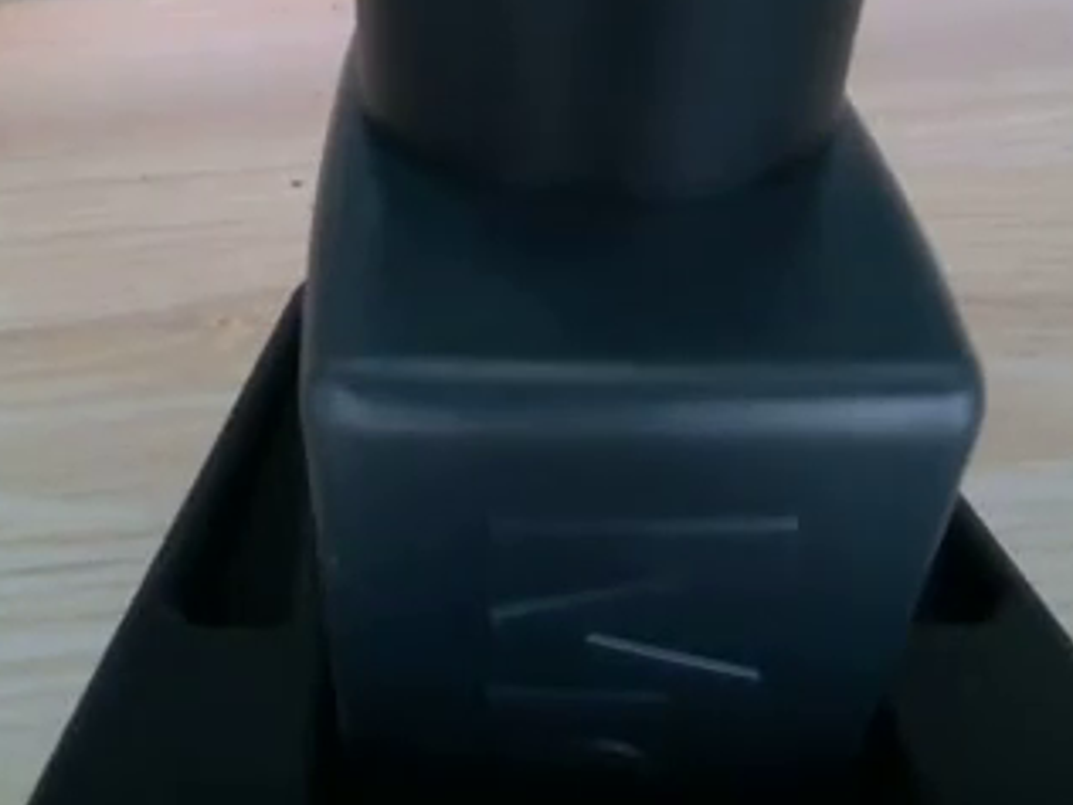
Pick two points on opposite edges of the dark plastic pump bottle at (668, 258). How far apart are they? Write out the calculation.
True size ≈ 3.8 cm
Edge pixels: (314, 258), (932, 258)
Size in pixels = 932 - 314 = 618 px
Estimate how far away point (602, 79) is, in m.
0.07
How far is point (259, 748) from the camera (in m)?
0.07
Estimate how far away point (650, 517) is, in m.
0.06
